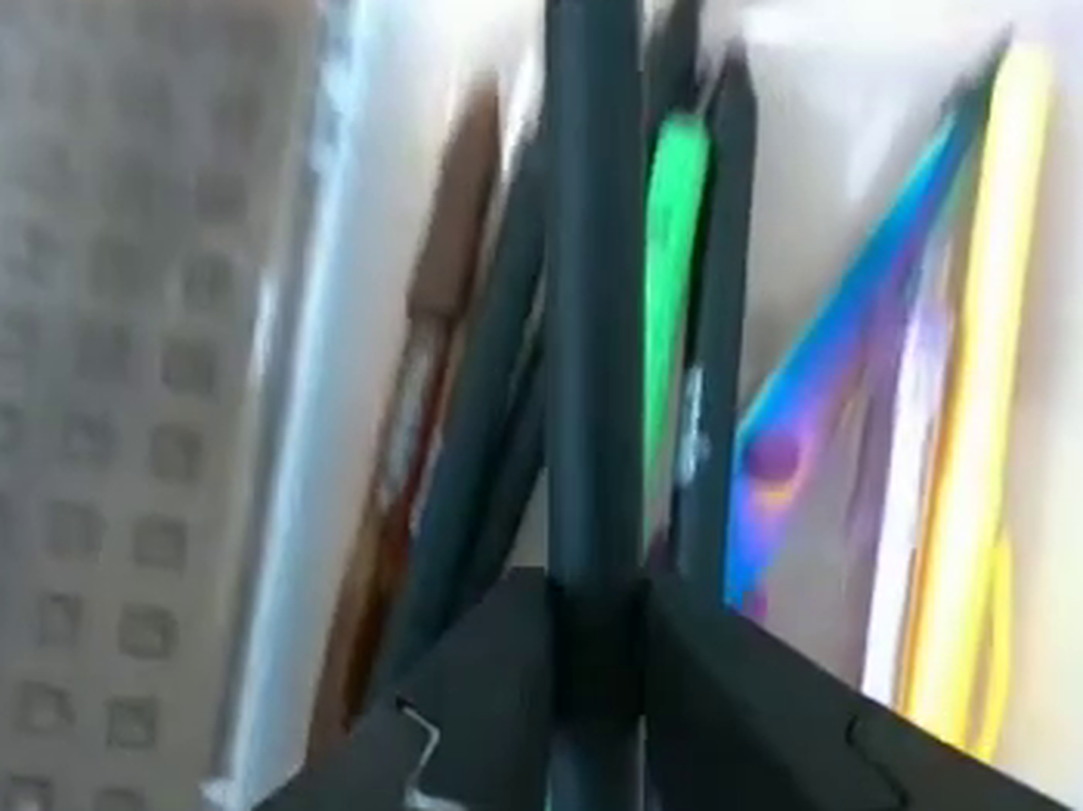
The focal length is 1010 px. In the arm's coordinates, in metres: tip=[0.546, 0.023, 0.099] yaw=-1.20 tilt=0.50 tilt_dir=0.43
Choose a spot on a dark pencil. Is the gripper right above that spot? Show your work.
Dark pencil: at (586, 277)
Where the gripper would land: (596, 614)
Gap right in the image ≈ -0.002 m
Gap up in the image ≈ 0.032 m
Image right, in the arm's axes = (cos(yaw), sin(yaw)) = (cos(-1.20), sin(-1.20)) = (0.362, -0.932)
Image up, in the arm's axes = (-sin(yaw), cos(yaw)) = (0.932, 0.362)
Move = gap right × image right + gap up × image up = -0.002 × (0.362, -0.932) + 0.032 × (0.932, 0.362) = (0.029, 0.013) m
Target = tip + move = (0.546, 0.023) + (0.029, 0.013) = (0.575, 0.036) m
Distance to move = √(0.029² + 0.013²) = 0.032 m
Lined up (within 0.02 m)? 0.032 ≥ 0.02, so no
